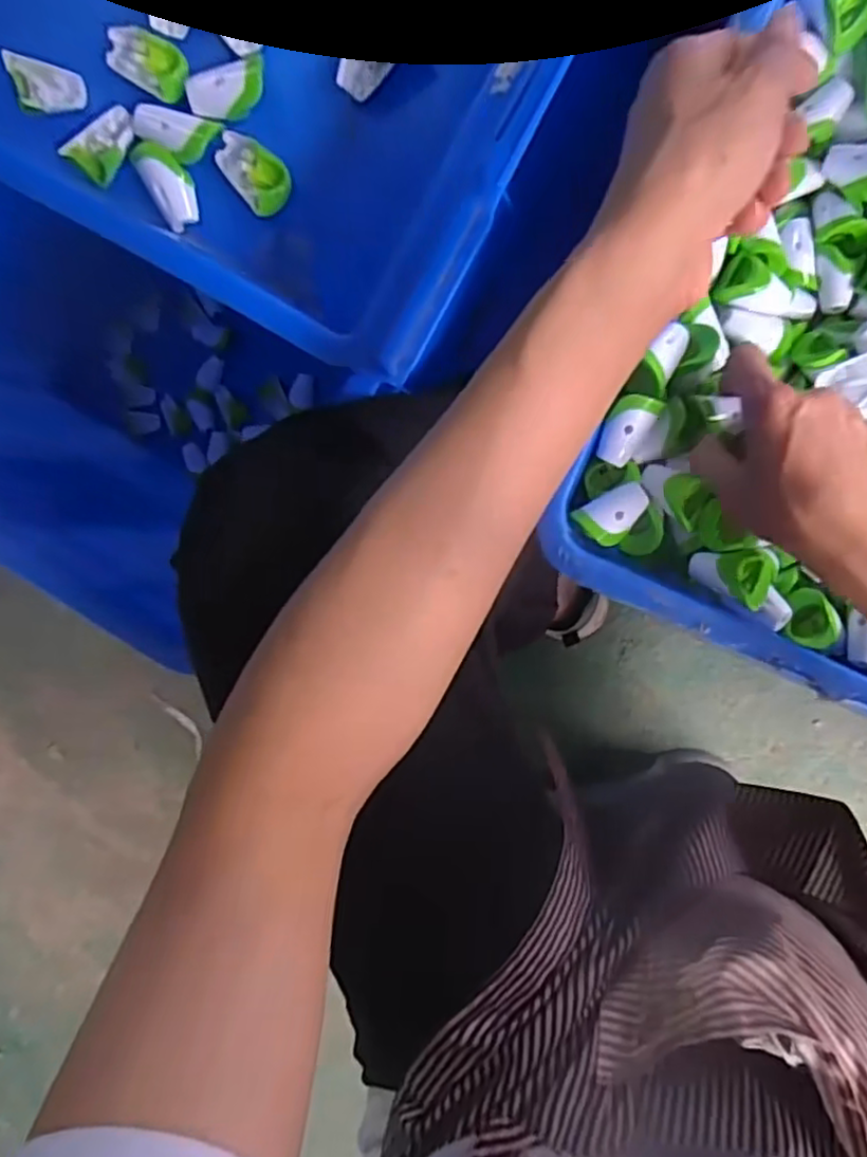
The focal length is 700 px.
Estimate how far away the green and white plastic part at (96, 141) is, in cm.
40.2
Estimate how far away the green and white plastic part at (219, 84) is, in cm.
38.6
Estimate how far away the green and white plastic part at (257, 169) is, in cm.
39.1
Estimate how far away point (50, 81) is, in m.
0.40
